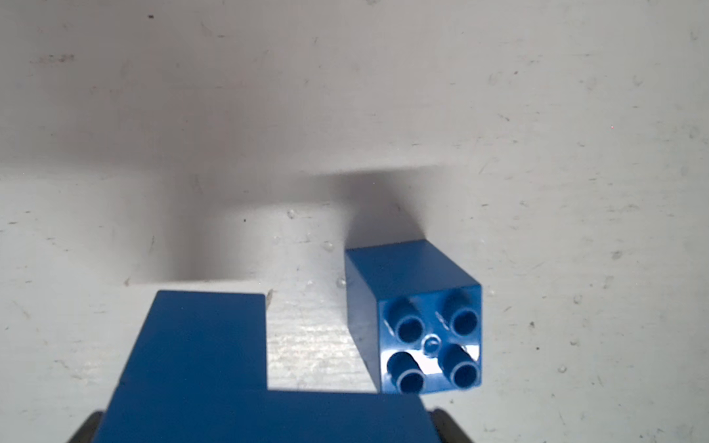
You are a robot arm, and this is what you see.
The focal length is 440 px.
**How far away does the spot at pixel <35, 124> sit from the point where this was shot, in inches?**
4.9 inches

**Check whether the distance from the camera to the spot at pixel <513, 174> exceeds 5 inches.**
yes

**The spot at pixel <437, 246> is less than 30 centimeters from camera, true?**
yes

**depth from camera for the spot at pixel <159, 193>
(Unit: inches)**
5.6 inches

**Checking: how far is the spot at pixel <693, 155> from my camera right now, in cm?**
19.2 centimeters

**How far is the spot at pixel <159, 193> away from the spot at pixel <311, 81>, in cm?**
6.3 centimeters

